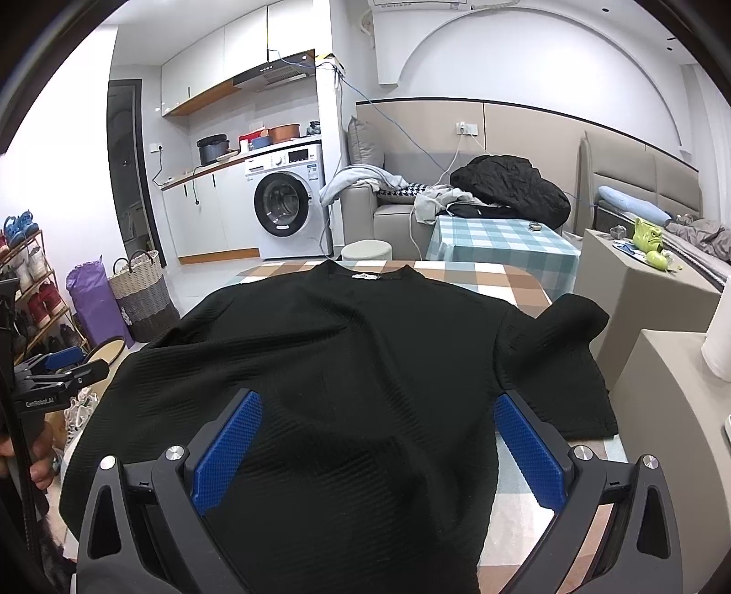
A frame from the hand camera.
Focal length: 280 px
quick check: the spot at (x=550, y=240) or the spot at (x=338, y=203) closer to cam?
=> spot at (x=550, y=240)
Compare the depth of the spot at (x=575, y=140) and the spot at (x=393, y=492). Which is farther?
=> spot at (x=575, y=140)
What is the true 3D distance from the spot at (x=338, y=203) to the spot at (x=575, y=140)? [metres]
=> 2.52
